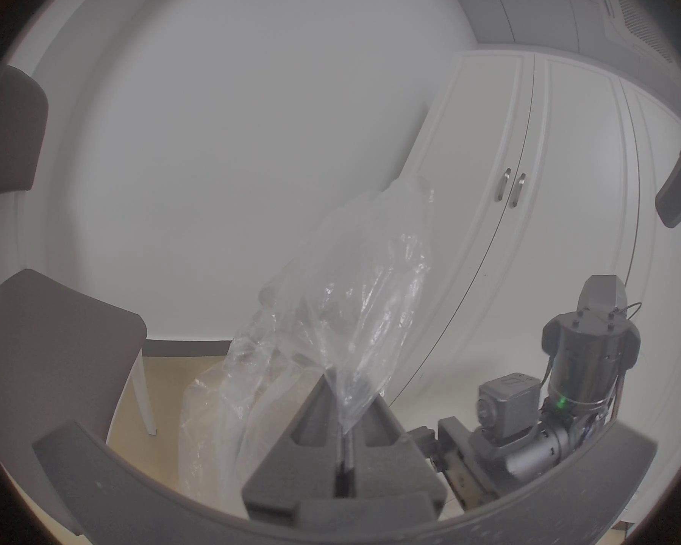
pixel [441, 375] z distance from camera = 49 cm
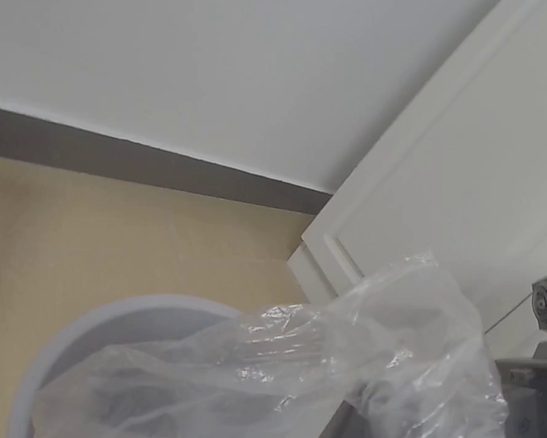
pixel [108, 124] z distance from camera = 60 cm
